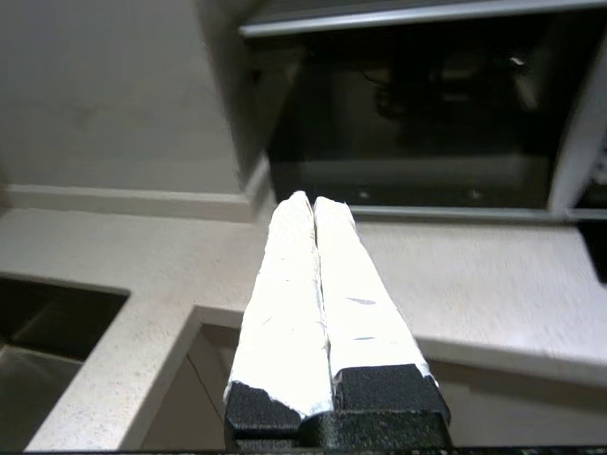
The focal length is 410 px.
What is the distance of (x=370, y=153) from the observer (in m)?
0.542

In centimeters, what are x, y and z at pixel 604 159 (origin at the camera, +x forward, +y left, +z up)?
(48.8, -34.0, 7.7)

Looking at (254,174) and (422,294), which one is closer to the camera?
(422,294)

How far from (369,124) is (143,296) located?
1.253 ft

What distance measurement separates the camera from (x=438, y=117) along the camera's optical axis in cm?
49.5

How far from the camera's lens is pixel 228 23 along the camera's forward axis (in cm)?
51.8

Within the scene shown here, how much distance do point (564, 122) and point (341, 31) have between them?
0.868 ft

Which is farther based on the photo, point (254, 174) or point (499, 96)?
point (254, 174)

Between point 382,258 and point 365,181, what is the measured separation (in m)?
0.107

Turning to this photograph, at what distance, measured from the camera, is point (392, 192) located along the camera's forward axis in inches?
22.54

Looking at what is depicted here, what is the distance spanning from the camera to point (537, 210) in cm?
54.7

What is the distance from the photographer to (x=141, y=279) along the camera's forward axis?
585mm

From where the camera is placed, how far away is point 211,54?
0.507 meters

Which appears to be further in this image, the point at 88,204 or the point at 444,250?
the point at 88,204

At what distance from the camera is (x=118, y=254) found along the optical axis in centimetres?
63.5

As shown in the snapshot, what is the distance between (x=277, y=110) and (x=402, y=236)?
0.796 feet

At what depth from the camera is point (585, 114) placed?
18.07 inches

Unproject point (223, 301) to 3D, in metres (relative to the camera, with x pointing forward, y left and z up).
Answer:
(0.532, 0.106, -0.098)

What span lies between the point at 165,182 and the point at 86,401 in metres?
0.353

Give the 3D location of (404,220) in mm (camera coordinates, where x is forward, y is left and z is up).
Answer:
(606, -145, 10)

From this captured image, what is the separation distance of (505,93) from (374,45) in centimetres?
15.2
